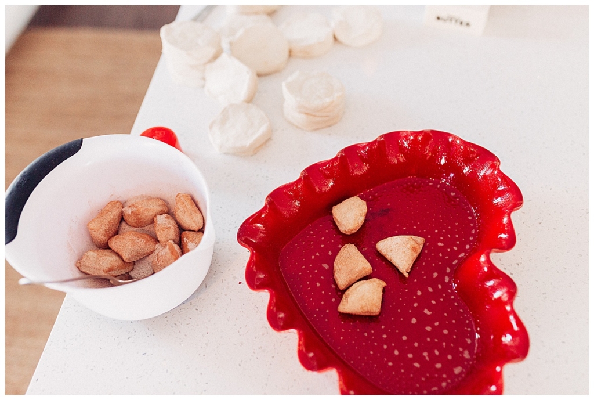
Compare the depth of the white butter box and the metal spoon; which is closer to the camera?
metal spoon
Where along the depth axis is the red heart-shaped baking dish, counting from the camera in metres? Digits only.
0.570
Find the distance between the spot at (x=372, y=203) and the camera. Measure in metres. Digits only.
0.634
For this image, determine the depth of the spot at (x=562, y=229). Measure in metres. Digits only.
0.626
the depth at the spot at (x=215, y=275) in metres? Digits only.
0.618
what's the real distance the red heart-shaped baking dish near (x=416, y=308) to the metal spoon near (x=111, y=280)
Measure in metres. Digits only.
0.259
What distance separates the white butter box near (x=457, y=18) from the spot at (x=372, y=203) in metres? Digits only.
0.289
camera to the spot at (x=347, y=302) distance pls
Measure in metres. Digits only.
0.566
